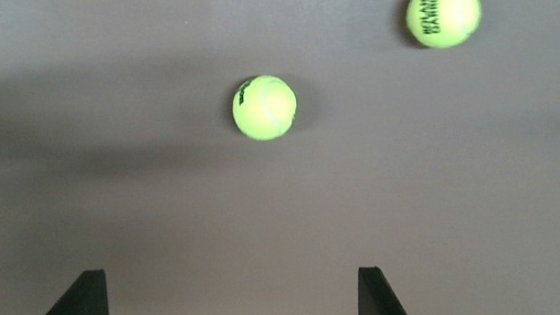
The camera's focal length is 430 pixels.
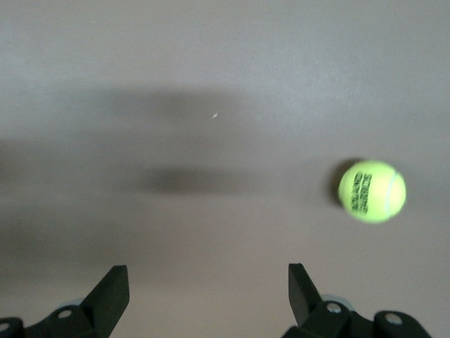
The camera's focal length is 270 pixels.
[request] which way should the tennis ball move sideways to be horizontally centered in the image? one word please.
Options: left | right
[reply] left
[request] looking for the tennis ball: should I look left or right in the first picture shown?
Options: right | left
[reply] right
